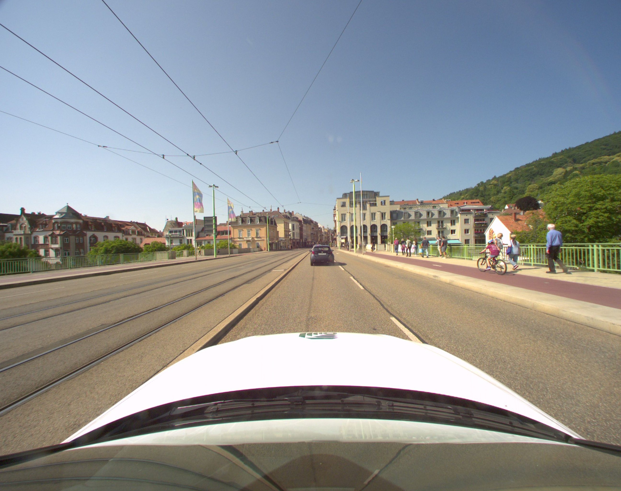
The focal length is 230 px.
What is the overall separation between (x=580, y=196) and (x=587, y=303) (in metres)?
35.0

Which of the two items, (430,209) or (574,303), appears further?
(430,209)

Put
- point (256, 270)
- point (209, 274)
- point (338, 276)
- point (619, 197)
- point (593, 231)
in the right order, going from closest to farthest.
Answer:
point (338, 276) → point (209, 274) → point (256, 270) → point (619, 197) → point (593, 231)

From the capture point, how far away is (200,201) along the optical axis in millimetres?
29447

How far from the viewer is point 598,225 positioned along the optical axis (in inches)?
1031

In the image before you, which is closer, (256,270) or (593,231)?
(256,270)

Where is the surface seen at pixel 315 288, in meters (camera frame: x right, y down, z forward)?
(0.02, 1.52, 8.11)

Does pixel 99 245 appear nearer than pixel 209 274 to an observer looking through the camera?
No

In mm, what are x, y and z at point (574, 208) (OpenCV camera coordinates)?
(29996, -4017, 26861)

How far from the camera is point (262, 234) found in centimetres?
7004

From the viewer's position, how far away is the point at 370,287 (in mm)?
8098

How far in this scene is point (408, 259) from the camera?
17906 millimetres

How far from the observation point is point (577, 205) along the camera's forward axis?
2717 centimetres

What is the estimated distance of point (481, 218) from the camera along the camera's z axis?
6292cm

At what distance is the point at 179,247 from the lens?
60202mm

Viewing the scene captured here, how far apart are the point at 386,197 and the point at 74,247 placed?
3730 inches

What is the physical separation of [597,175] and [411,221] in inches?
1443

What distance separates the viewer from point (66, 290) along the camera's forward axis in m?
9.34

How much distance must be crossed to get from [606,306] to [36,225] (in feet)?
370

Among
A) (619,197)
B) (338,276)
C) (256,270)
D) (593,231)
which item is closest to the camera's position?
(338,276)

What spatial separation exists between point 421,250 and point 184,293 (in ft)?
57.7

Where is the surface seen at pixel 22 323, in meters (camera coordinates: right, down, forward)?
(-5.96, 1.59, 4.74)

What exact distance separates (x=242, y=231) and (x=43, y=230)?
195ft
